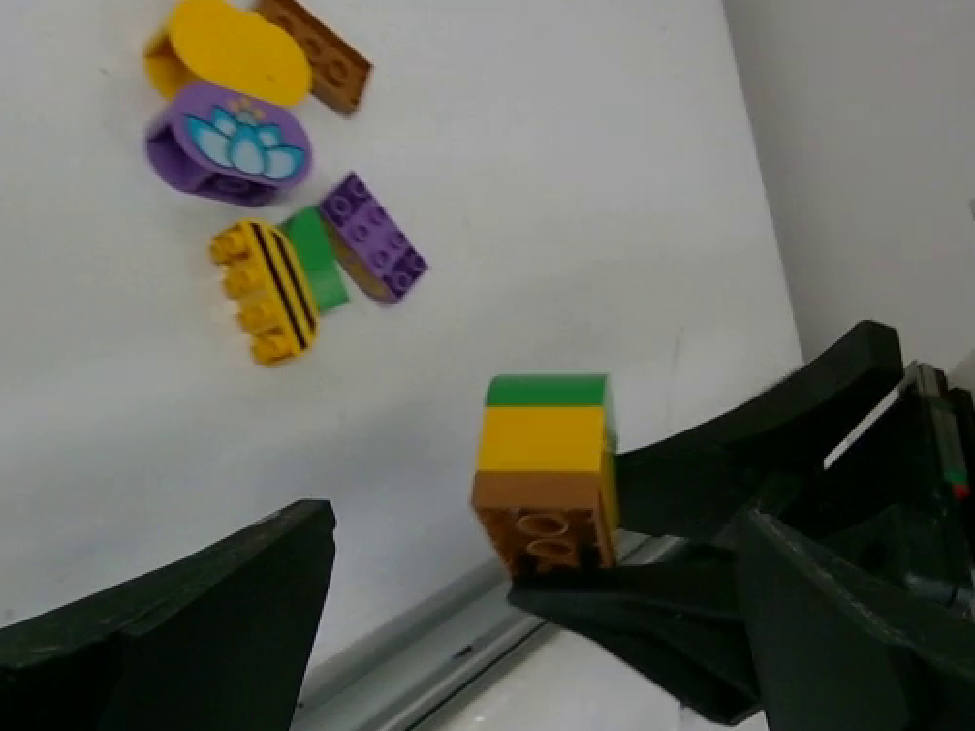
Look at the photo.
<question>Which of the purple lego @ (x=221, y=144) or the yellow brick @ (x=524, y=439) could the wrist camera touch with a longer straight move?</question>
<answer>the purple lego</answer>
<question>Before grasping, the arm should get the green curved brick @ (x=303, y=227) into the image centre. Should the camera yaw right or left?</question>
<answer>left</answer>
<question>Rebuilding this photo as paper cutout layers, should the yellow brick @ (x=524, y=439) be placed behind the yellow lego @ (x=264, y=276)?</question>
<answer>no</answer>
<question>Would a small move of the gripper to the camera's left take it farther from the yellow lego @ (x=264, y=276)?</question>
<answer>no</answer>
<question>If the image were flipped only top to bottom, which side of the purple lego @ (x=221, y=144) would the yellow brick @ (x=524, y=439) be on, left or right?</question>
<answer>right</answer>
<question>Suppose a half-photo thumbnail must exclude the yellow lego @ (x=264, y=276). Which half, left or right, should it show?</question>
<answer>right</answer>
